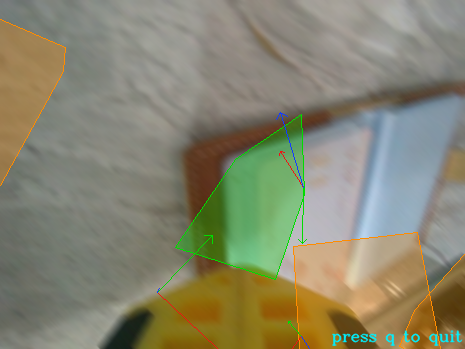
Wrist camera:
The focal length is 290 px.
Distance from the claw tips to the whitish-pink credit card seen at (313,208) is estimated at 3.9cm.
